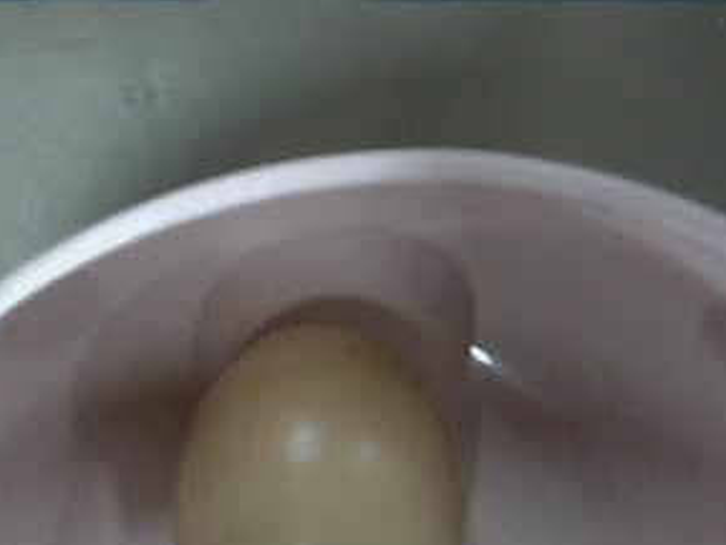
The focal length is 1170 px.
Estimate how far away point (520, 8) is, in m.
0.168
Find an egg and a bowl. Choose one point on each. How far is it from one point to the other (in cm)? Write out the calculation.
Egg: pixel (318, 510), depth ≈ 14.7 cm
Bowl: pixel (699, 435), depth ≈ 16.4 cm
Difference in the image plane ≈ 5.5 cm
Depth difference = 16.4 - 14.7 = 1.7 cm
Distance = √(difference in the image plane² + depth difference²) = √(5.5² + 1.7²) = 5.8 cm
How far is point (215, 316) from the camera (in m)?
0.168
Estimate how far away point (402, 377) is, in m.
0.156
